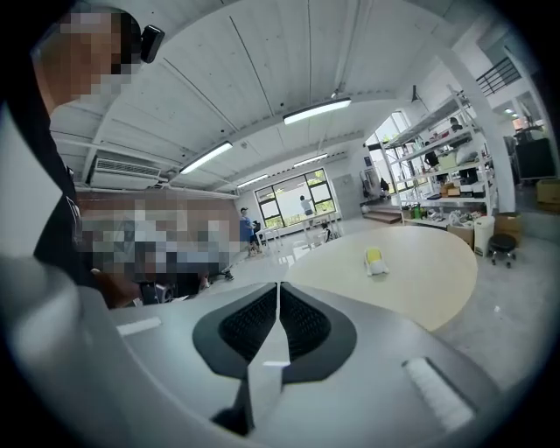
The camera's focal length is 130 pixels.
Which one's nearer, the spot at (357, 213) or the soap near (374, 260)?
The soap near (374, 260)

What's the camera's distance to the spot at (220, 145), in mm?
2039 mm

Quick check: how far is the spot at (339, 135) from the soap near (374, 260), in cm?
450.3 cm

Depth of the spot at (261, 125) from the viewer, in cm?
220.8 cm

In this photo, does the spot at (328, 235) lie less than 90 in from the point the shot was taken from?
No

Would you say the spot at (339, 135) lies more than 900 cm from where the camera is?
No

